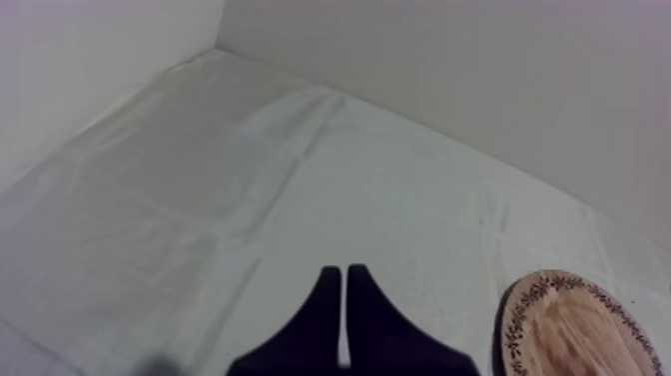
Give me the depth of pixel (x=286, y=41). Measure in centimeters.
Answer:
About 65.0 cm
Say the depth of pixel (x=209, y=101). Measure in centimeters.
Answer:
About 53.4 cm
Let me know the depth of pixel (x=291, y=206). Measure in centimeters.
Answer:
About 41.9 cm
